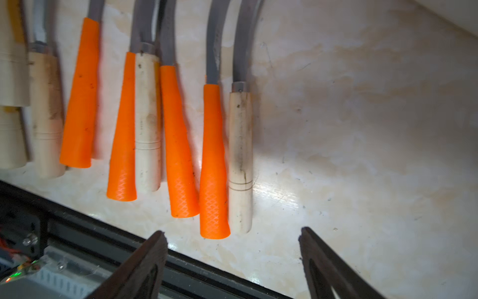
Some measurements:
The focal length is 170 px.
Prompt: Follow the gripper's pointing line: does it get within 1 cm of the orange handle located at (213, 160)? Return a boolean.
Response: False

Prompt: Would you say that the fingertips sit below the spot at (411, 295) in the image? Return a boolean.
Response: False

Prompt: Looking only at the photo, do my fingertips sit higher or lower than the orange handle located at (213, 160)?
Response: Lower

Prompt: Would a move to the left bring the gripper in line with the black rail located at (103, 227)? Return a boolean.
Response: True

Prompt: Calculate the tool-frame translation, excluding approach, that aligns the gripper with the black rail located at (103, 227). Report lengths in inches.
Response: left 6.7, down 3.9

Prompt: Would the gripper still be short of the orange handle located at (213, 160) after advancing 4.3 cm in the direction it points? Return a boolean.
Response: True

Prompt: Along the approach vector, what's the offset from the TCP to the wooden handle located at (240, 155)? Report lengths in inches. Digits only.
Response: 2.9

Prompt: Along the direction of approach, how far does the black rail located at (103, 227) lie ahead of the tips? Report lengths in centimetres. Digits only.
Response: 8.6

